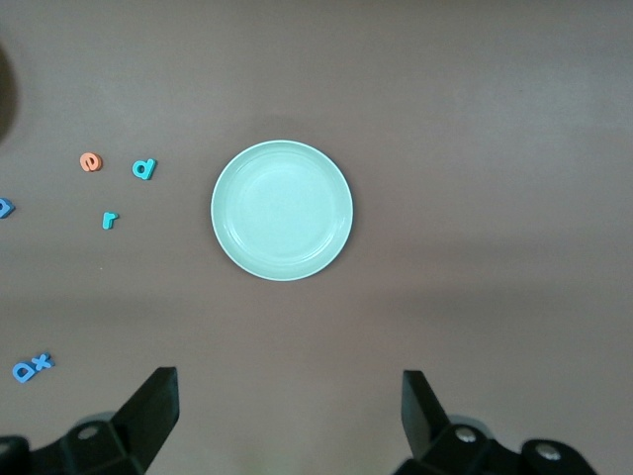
Query: How far does the hand need to go straight ahead to be even with the blue plate at x=282, y=210? Use inches. Just the number.
Result: 15.9
Query: Vertical offset of the blue plate at x=282, y=210 w.r.t. gripper axis, end-effector frame. Use inches. Just the number. Positive means down.
Result: -2.2
Query: sideways move needed to align with the blue plate at x=282, y=210? Use inches. Just the number. Use signs: + is right.
Result: -1.5
